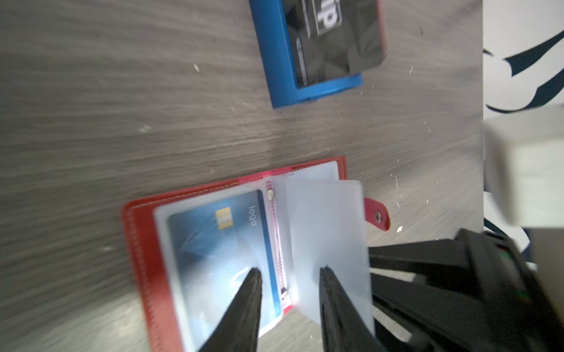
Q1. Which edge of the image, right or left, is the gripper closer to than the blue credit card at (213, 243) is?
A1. right

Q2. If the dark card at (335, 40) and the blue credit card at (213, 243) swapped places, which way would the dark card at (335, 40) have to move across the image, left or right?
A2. left

